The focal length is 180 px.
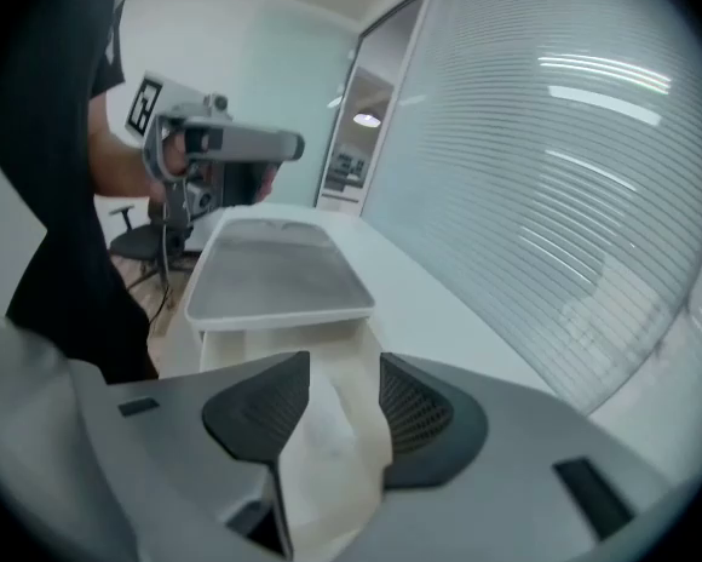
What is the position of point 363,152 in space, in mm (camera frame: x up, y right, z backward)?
(1942, 213, -2384)

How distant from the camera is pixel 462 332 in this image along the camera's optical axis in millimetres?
363

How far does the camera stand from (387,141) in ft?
2.23

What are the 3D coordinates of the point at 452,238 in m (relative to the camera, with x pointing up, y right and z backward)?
(0.124, 0.302, -0.499)

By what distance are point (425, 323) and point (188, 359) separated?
39.7 cm

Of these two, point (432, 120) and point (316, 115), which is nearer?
point (432, 120)

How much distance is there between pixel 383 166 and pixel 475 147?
1.406 ft

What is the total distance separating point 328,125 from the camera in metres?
1.31

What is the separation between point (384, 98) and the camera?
1891mm

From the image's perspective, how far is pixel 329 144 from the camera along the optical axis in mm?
1427

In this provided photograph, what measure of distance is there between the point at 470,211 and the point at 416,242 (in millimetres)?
212

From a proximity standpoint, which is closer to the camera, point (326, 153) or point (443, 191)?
point (443, 191)

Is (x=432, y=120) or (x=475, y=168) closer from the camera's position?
(x=475, y=168)

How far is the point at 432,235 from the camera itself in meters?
0.56

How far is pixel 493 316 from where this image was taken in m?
0.40

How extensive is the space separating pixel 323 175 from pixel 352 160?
1.13 meters

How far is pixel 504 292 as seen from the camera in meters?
0.38
